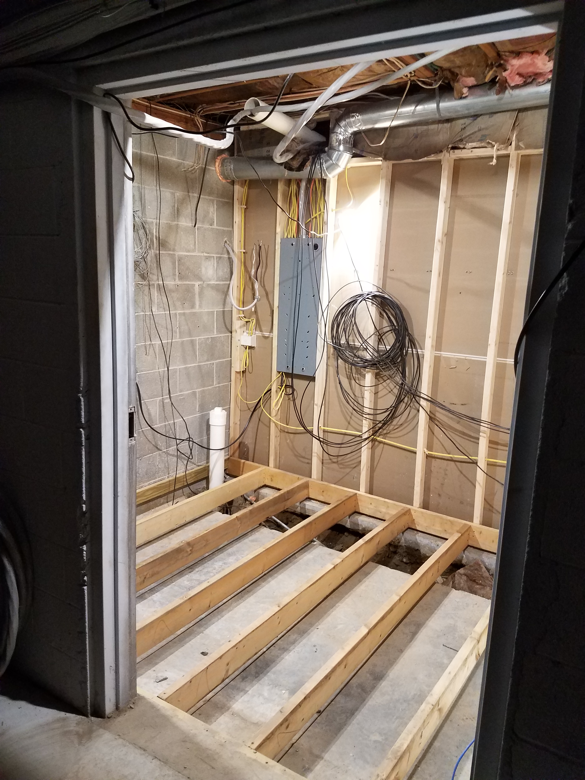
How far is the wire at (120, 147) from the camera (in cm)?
170.8
